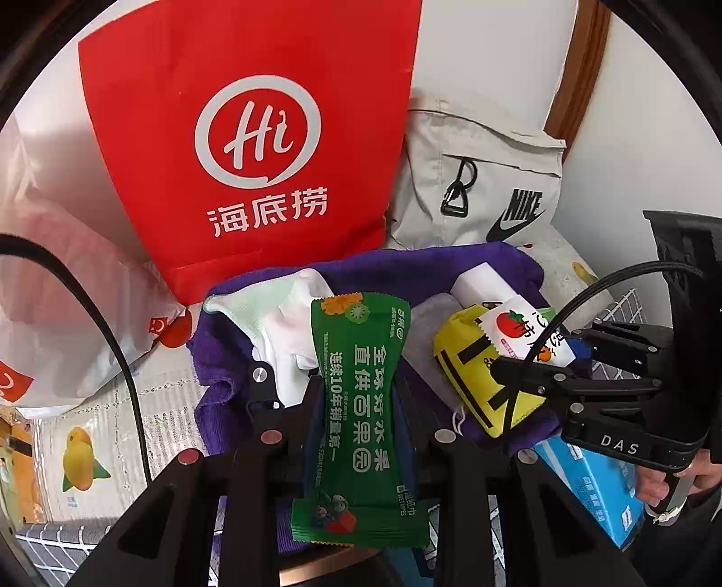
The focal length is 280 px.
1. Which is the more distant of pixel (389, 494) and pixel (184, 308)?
pixel (184, 308)
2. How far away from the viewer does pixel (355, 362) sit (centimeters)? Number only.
12.3
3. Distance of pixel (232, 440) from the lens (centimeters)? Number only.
15.8
